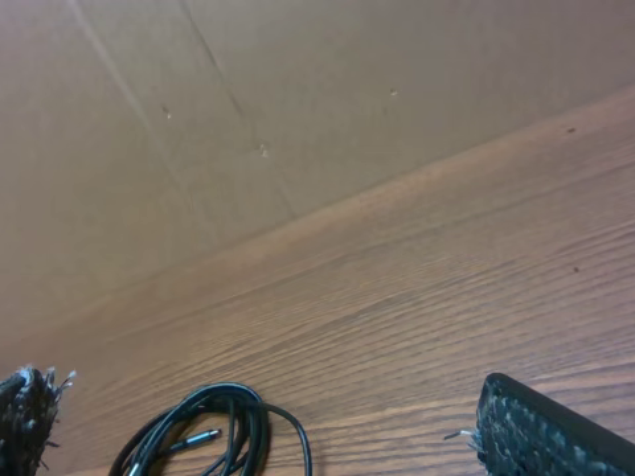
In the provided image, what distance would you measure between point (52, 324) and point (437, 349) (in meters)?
0.73

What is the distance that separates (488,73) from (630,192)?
23.8cm

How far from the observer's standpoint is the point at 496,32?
20.80 inches

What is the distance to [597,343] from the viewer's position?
0.28 metres

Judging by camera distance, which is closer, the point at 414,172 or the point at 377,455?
the point at 377,455

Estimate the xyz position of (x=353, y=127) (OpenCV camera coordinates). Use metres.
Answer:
(0.048, -0.150, 0.591)

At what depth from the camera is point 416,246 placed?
0.46m

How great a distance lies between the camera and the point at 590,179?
1.397ft

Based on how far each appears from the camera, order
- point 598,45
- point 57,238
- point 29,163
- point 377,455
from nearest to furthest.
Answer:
point 377,455, point 598,45, point 29,163, point 57,238

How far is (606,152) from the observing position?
0.45 m

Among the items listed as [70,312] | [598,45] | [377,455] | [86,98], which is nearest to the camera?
[377,455]

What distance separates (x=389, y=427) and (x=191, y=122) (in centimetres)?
48.1

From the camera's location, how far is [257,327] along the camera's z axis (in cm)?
46.0

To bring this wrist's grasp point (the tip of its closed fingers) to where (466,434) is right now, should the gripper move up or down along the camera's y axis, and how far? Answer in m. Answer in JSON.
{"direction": "down", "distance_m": 0.084}

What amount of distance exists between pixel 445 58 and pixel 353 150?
157 mm

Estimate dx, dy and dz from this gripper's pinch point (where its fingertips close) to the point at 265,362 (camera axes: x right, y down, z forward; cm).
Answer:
(-4.0, 8.4, 31.1)

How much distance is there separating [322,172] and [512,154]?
24.2 centimetres

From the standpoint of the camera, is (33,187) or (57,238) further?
(57,238)

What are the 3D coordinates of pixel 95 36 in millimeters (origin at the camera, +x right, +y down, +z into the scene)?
(-300, -274, 549)

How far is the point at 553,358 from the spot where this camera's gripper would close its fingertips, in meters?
0.25

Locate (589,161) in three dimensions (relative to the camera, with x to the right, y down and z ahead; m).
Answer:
(0.264, -0.075, 0.448)

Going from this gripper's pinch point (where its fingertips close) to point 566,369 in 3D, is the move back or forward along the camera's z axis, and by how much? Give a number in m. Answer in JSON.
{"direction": "forward", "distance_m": 0.184}

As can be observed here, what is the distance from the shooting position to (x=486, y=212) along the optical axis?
45.4 cm

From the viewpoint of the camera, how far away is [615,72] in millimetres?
544

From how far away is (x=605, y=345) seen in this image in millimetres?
281

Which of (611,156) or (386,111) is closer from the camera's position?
(611,156)

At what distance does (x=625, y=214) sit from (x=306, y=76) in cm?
37.8
